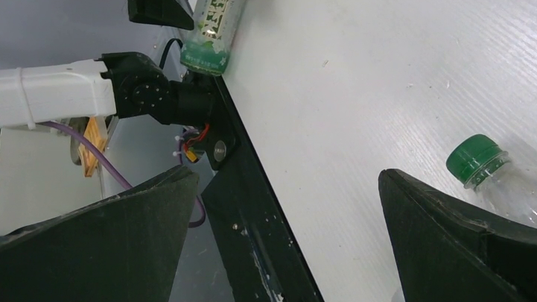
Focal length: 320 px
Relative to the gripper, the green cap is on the right.
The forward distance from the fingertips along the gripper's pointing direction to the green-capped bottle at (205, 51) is 0.295 metres.
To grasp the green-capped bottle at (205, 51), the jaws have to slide left.
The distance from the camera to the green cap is 0.195 metres.
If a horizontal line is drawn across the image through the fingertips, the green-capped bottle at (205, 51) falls above it.
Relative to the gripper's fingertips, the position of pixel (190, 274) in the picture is lower.
